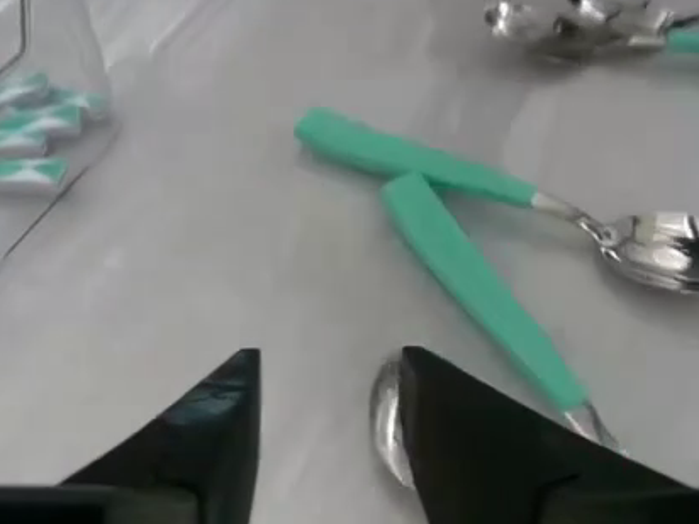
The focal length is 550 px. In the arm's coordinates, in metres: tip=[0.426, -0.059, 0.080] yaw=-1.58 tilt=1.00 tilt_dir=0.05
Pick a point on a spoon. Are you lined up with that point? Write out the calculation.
Spoon: at (679, 251)
Where the gripper would land, going straight down: (325, 496)
Gap right in the image ~ 0.130 m
Gap up in the image ~ 0.075 m
Image right, in the arm's axes = (cos(yaw), sin(yaw)) = (cos(-1.58), sin(-1.58)) = (-0.009, -1.000)
Image up, in the arm's axes = (-sin(yaw), cos(yaw)) = (1.000, -0.009)
Move = gap right * image right + gap up * image up = 0.130 * (-0.009, -1.000) + 0.075 * (1.000, -0.009) = (0.074, -0.131) m
Target = tip + move = (0.426, -0.059) + (0.074, -0.131) = (0.500, -0.190) m
Length of the move = sqrt(0.074**2 + (-0.131)**2) = 0.150 m
Lined up (within 0.02 m)? 0.150 >= 0.02, so no
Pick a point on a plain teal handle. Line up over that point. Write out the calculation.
Plain teal handle: at (464, 273)
Where the gripper would land, going straight down: (325, 496)
Gap right in the image ~ 0.055 m
Gap up in the image ~ 0.074 m
Image right, in the arm's axes = (cos(yaw), sin(yaw)) = (cos(-1.58), sin(-1.58)) = (-0.009, -1.000)
Image up, in the arm's axes = (-sin(yaw), cos(yaw)) = (1.000, -0.009)
Move = gap right * image right + gap up * image up = 0.055 * (-0.009, -1.000) + 0.074 * (1.000, -0.009) = (0.074, -0.056) m
Target = tip + move = (0.426, -0.059) + (0.074, -0.056) = (0.500, -0.115) m
Length of the move = sqrt(0.074**2 + (-0.056)**2) = 0.093 m
Lined up before moving (within 0.02 m)? 0.093 >= 0.02, so no
